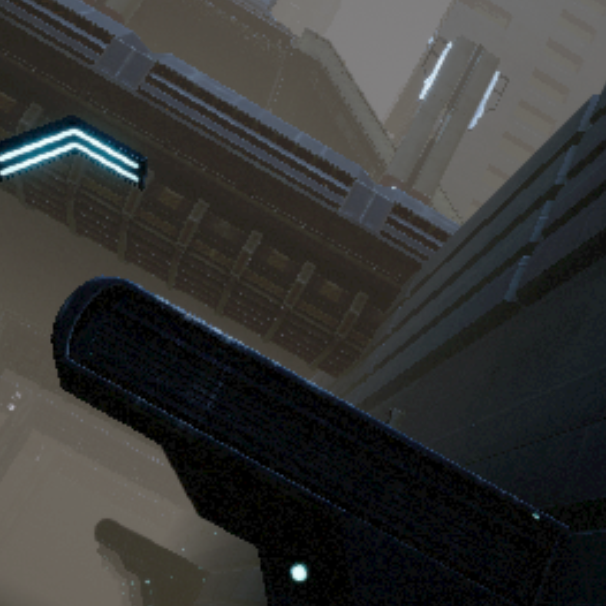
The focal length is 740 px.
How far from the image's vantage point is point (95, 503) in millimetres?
68039

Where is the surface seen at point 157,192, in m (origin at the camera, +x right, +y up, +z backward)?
(-3.17, 2.27, -16.26)

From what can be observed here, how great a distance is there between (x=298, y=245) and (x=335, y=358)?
2890 millimetres

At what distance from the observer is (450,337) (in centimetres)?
1061

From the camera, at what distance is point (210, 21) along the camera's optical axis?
113ft

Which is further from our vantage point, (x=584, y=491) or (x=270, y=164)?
(x=270, y=164)

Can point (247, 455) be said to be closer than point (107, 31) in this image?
Yes

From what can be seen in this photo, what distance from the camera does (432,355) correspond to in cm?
1117

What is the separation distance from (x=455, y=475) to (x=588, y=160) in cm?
594

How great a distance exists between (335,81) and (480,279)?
84.0 feet

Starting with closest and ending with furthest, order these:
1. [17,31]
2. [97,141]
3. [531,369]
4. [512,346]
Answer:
[97,141]
[531,369]
[512,346]
[17,31]

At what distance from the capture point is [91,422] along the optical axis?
48.4 metres

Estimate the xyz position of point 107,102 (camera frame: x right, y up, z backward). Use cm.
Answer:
(-425, 418, -1646)

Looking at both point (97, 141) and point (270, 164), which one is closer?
point (97, 141)

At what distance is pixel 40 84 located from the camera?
16.2 m

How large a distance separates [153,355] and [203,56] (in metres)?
34.1

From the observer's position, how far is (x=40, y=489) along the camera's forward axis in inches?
2624

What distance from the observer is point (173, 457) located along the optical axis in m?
4.56

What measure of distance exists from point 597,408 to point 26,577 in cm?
6909

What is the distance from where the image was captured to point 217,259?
1640cm

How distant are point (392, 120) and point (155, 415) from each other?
6234 cm

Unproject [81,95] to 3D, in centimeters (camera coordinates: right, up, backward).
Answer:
(-486, 439, -1669)

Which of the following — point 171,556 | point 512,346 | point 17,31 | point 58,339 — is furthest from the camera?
point 171,556
